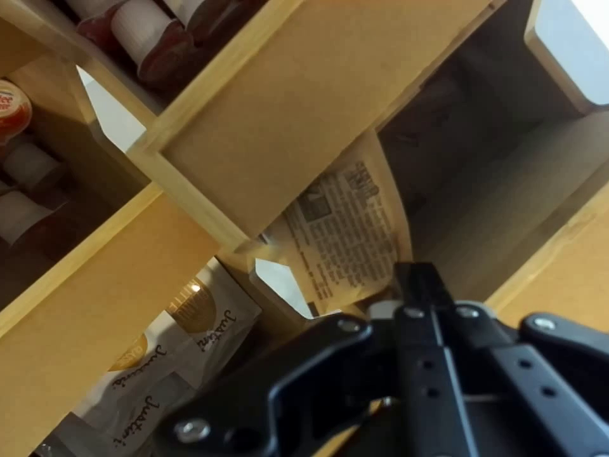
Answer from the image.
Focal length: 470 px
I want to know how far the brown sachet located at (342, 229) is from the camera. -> Roughly 178 millimetres from the viewpoint.
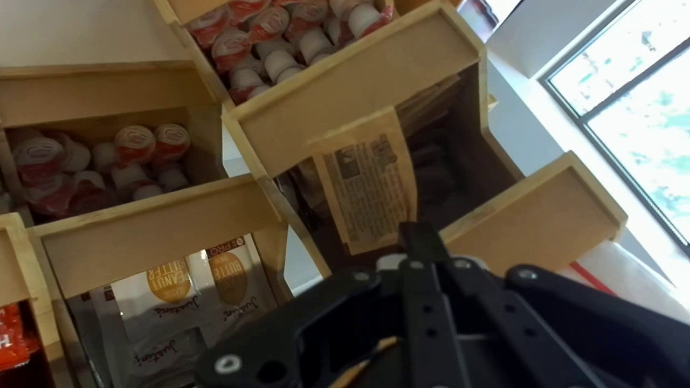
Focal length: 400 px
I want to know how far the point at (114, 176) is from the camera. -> Roughly 382 millimetres from the viewpoint.
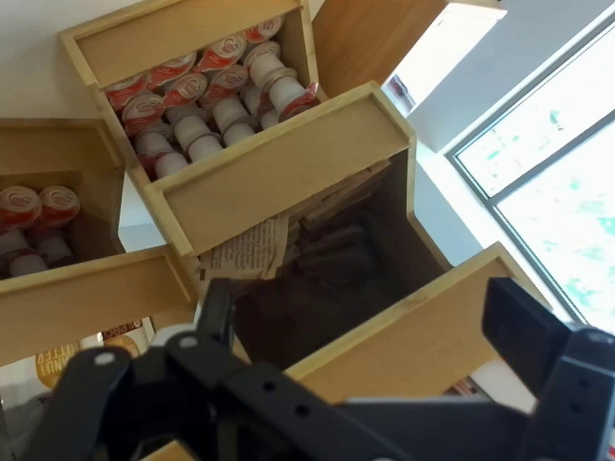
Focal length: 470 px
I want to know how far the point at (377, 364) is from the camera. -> Roughly 252 millimetres from the viewpoint.
